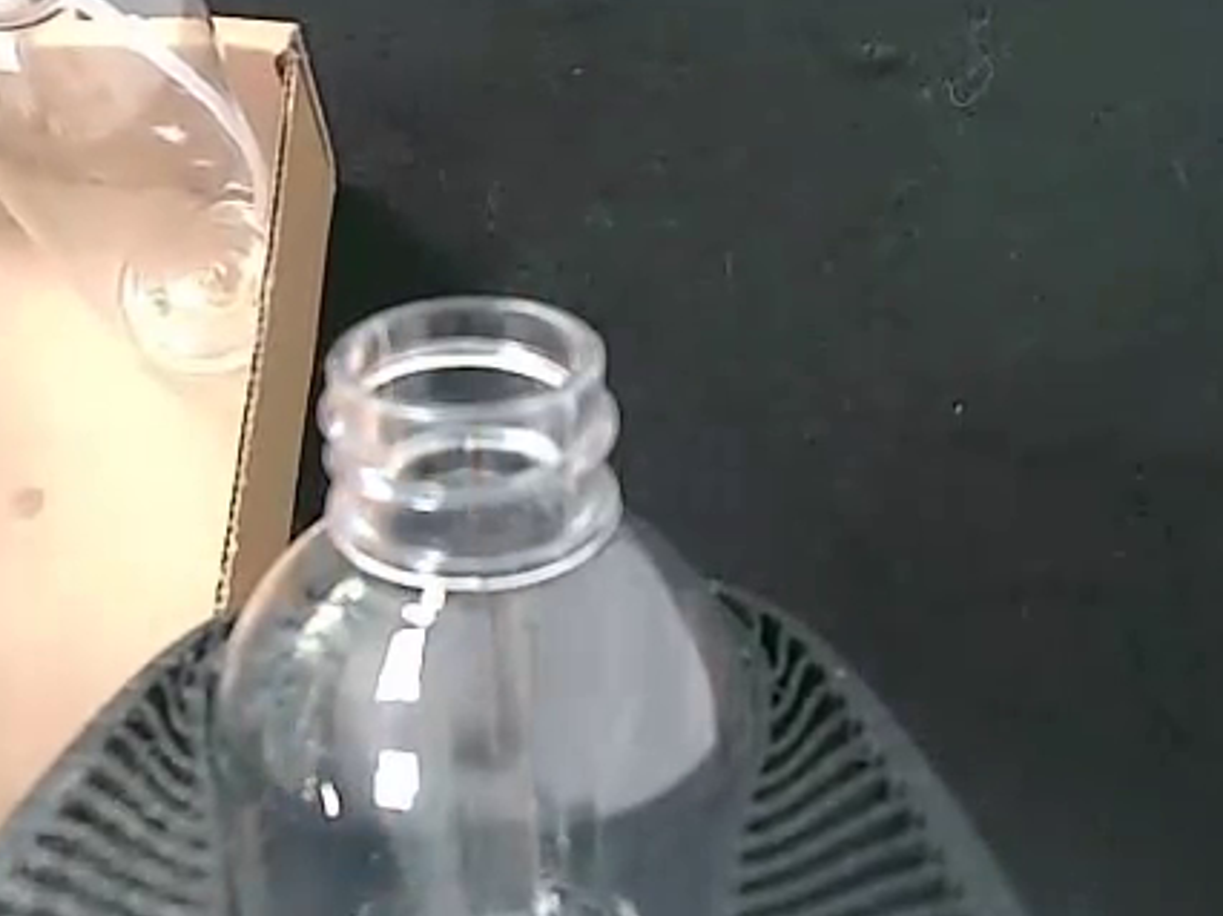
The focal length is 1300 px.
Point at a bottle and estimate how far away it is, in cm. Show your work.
Position in the image: (483, 739)
Opposite edges: (216, 727), (753, 727)
Span in pixels = 753 - 216 = 537 px
Real span ≈ 4.5 cm
Depth = focal length · real span / span in pixels = 1300 · 4.5 / 537 = 10.9 cm
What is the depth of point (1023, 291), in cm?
26.3
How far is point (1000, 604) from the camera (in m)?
0.243
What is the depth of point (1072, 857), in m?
0.230
